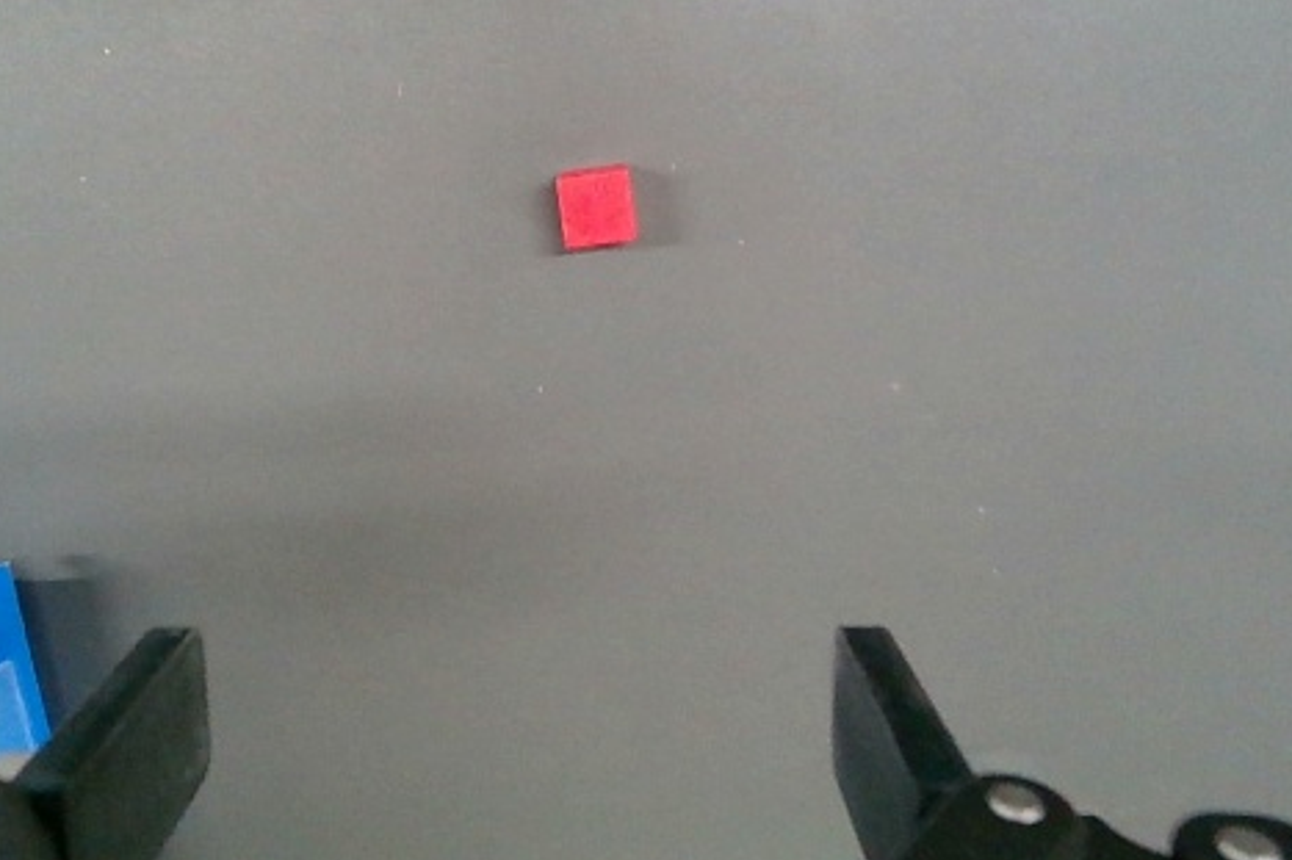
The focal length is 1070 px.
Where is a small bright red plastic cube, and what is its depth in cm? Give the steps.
Pixel: (596, 200)
Edge pixels: (592, 170), (602, 247)
Size in the image = sqrt((602 - 592)^2 + (247 - 170)^2) = 78 px
Actual size: about 3.9 cm
Depth = focal length * actual size / size in the image = 1070 * 3.9 / 78 = 53.5 cm
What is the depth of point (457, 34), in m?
0.554
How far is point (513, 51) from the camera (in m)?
0.554
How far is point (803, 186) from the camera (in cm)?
56.0
